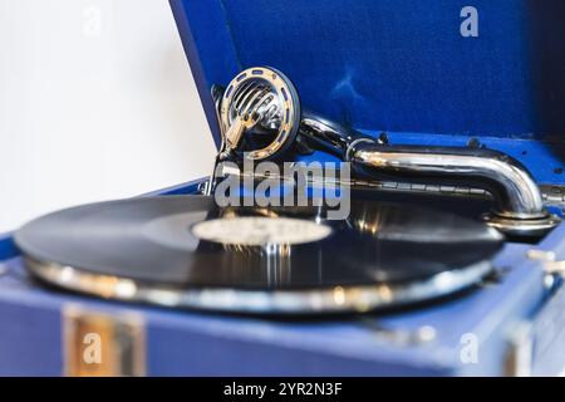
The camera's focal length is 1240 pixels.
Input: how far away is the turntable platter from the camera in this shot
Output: 59.7 centimetres
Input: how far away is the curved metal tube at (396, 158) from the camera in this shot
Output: 76.5 centimetres
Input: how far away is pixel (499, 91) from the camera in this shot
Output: 80.3 centimetres
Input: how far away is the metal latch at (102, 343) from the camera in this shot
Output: 53.8 centimetres
